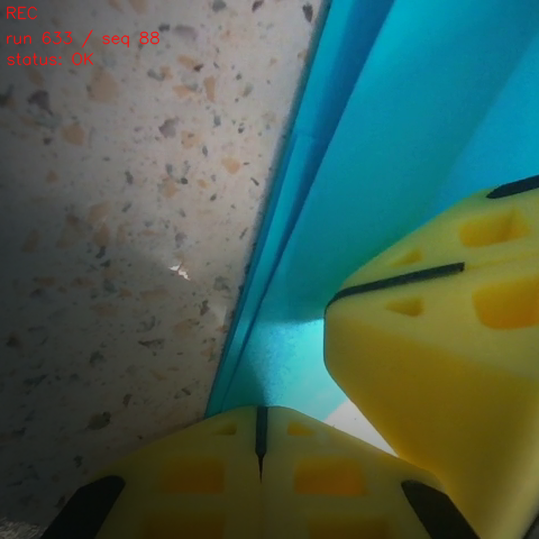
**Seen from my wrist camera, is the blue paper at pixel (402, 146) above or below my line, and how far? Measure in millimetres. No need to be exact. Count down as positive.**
-55

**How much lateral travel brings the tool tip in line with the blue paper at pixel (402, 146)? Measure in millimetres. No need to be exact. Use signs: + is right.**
27

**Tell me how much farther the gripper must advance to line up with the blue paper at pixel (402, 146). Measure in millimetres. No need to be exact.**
20

